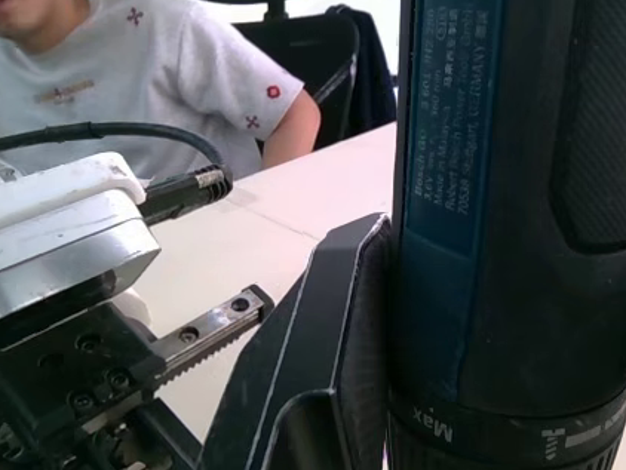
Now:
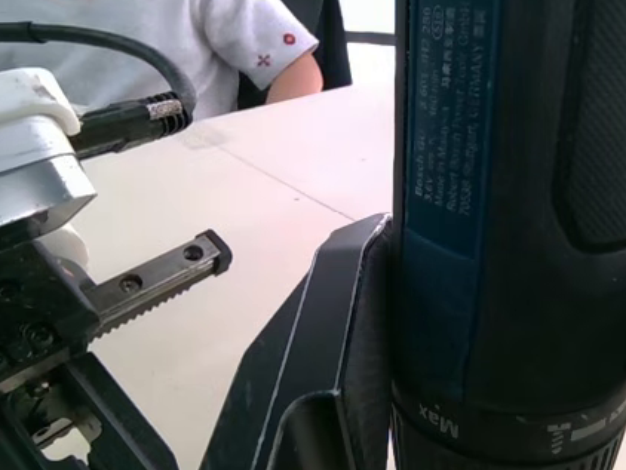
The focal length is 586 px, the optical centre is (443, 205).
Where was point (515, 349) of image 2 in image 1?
moved
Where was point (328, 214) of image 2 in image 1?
hidden
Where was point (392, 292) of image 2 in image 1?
on the gripper
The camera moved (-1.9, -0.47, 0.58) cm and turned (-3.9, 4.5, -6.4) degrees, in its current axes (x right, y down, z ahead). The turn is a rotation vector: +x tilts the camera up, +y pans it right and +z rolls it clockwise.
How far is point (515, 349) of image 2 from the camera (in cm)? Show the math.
Same point in image 1: it moved, so can't triangulate
Depth ~ 7.2 cm
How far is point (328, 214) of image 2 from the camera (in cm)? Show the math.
Same point in image 1: hidden, so can't triangulate
Depth ~ 42.5 cm
